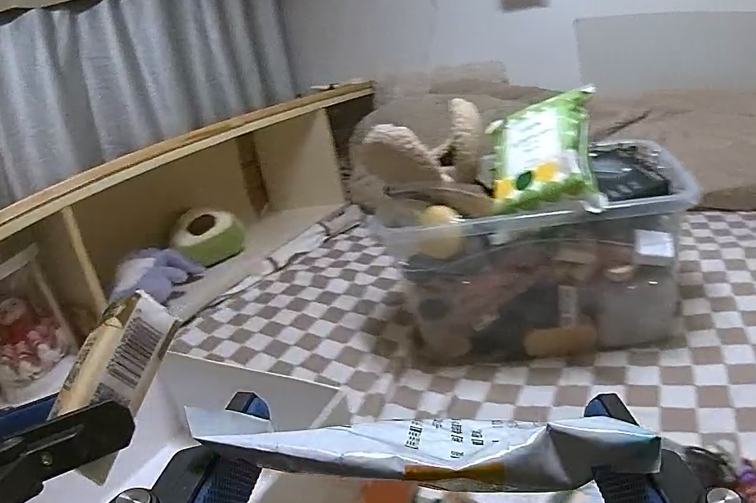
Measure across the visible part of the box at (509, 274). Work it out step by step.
True size: about 34.0 cm
Edge pixels: (407, 301), (680, 231)
Size in the image = sqrt((680 - 407)^2 + (301 - 231)^2) = 282 px
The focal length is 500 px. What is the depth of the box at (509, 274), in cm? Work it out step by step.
Depth = focal length * true size / size in the image = 500 * 34.0 / 282 = 60.3 cm
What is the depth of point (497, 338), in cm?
61.1
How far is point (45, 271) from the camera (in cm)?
61.8
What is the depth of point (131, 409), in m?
0.156
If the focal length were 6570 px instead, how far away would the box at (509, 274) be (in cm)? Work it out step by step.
Depth = focal length * true size / size in the image = 6570 * 34.0 / 282 = 792.1 cm
